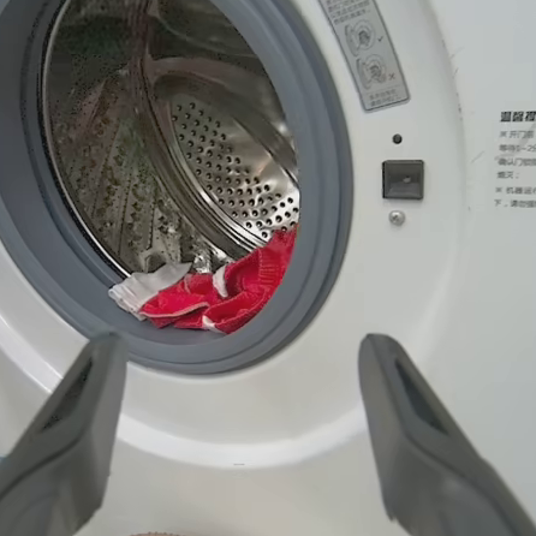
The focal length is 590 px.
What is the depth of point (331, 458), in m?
0.421
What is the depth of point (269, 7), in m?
0.321
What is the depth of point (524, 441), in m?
0.338
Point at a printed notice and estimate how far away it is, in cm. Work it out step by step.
Pixel: (531, 137)
Edge pixels: (528, 209), (535, 111)
Span in the image = √((535 − 528)² + (209 − 111)²) = 98 px
Actual span ≈ 4.7 cm
Distance from the camera = focal length × actual span / span in the image = 590 × 4.7 / 98 = 28.3 cm
